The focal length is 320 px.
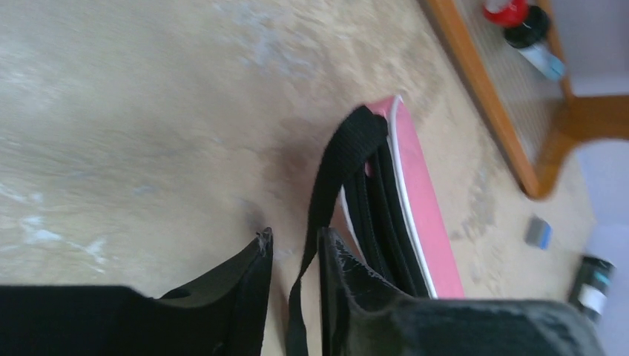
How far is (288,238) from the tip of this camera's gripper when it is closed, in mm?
95

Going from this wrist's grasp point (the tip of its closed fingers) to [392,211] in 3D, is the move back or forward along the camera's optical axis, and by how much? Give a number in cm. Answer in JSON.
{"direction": "forward", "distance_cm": 2.1}

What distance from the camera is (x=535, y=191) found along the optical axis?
18.24 inches

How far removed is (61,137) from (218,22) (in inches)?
4.09

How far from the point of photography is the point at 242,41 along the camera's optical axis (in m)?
0.20

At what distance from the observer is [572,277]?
735 millimetres

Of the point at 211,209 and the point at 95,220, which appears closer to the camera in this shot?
the point at 95,220

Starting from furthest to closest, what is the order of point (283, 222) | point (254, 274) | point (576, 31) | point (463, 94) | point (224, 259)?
point (576, 31)
point (463, 94)
point (283, 222)
point (224, 259)
point (254, 274)

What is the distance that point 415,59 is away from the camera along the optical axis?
29.8 cm

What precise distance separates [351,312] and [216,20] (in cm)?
18.7

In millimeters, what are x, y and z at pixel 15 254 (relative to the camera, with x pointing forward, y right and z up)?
(149, -144, -34)

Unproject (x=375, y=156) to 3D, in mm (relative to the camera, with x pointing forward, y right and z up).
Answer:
(168, 30, 13)

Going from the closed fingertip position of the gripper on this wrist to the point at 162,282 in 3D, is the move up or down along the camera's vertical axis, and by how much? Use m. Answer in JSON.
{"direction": "down", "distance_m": 0.036}

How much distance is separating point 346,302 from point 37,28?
7.04 inches

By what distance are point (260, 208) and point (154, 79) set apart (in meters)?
0.10

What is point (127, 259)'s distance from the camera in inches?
7.01

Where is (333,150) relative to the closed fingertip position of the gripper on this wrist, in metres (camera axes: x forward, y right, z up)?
(0.016, 0.015, 0.041)

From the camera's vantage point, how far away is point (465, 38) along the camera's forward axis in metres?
0.30

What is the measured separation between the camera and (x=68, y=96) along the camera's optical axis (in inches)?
6.00

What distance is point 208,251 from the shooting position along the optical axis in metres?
0.20

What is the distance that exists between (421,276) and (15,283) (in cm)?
19.7

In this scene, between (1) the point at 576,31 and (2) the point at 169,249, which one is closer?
(2) the point at 169,249

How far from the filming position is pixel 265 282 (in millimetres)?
120

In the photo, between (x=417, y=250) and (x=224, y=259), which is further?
(x=224, y=259)

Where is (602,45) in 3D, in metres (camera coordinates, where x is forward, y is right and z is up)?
(0.432, 0.388, 0.185)

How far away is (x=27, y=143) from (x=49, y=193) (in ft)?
0.08

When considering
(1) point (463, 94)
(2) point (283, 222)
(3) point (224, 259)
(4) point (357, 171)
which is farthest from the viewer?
(1) point (463, 94)
